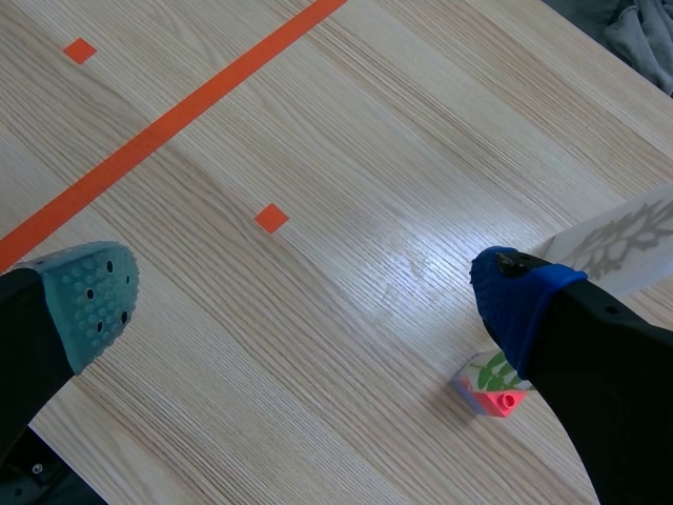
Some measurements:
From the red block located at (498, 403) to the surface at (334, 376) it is 11 centimetres.
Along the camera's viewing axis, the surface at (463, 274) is 34 centimetres out.
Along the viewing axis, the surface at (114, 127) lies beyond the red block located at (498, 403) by 6 centimetres.
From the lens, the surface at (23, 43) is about 33 centimetres away.
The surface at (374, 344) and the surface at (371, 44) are 28 centimetres apart.
